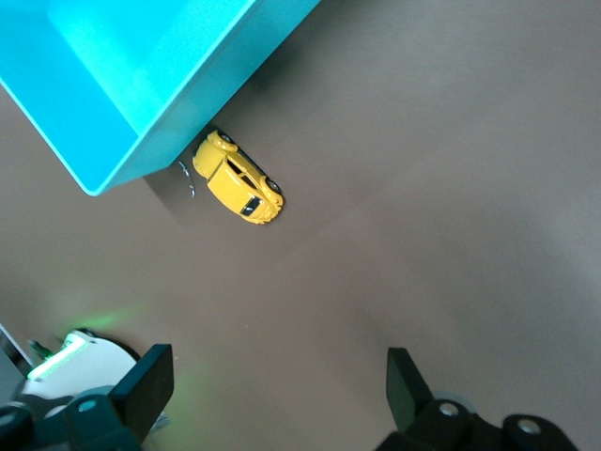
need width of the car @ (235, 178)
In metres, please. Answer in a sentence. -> The car @ (235, 178) has a width of 0.053 m.
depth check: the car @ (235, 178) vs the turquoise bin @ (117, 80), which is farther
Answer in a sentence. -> Of the car @ (235, 178) and the turquoise bin @ (117, 80), the more remote from the camera is the turquoise bin.
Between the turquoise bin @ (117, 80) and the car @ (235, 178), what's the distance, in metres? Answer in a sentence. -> The segment joining the turquoise bin @ (117, 80) and the car @ (235, 178) has a length of 0.193 m.
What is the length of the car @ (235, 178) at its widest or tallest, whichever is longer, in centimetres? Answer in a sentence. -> The longest measurement of the car @ (235, 178) is around 10.6 cm.
